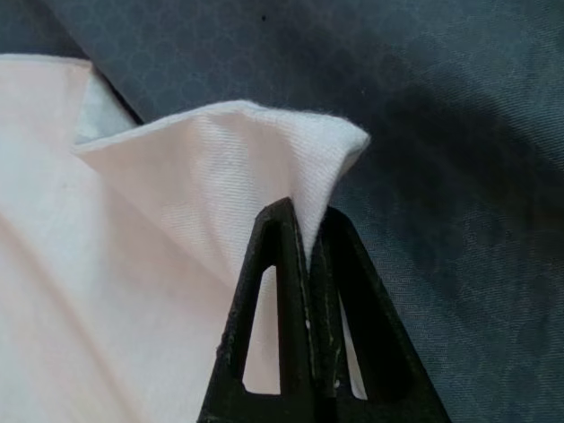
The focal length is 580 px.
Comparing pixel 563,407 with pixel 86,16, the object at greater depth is pixel 86,16.
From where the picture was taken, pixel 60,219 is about 189 mm away.
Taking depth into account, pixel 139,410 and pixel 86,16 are 121 mm apart.
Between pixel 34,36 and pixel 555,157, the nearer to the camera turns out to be pixel 555,157.
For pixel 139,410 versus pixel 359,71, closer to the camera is pixel 359,71.
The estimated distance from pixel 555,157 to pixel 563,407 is 47 mm.
